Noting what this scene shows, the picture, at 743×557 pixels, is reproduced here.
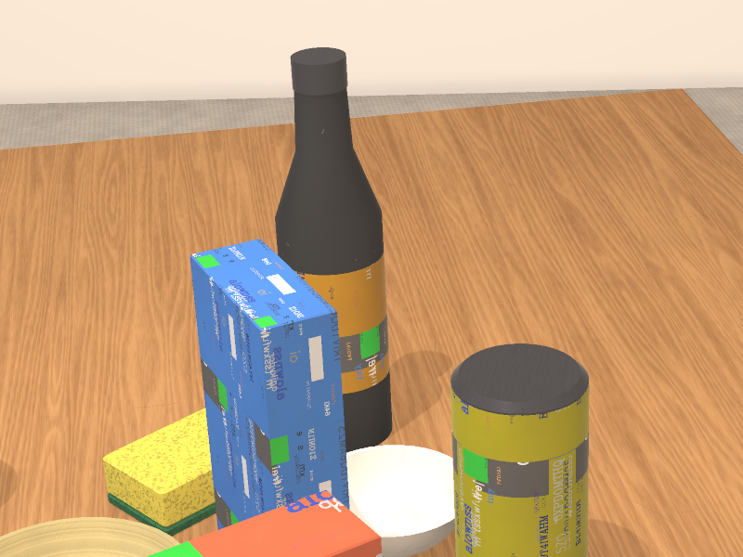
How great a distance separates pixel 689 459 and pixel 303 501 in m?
0.367

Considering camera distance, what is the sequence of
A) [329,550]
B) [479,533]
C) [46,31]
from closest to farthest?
[329,550] → [479,533] → [46,31]

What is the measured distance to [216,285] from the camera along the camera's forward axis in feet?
2.585

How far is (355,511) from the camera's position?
92.5 cm

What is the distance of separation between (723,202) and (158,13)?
2234mm

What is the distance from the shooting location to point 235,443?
819 millimetres

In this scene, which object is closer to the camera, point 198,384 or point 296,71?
point 296,71

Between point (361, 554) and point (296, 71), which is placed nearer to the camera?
point (361, 554)

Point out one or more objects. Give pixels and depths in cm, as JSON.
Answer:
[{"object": "bottle", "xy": [338, 239], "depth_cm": 93.2}]

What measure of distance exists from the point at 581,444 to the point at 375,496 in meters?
0.161

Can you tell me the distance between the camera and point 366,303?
95.6 centimetres

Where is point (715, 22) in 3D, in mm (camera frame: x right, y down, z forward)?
(664, -493, 3301)

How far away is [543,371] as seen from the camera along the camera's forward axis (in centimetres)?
81.5

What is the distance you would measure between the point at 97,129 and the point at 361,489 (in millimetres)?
2468

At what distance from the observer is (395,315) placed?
1149mm

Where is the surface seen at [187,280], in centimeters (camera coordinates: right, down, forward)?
(-13.1, 0.2, 121.3)

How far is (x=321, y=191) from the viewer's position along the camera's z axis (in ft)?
3.046

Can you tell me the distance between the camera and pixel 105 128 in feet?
10.870
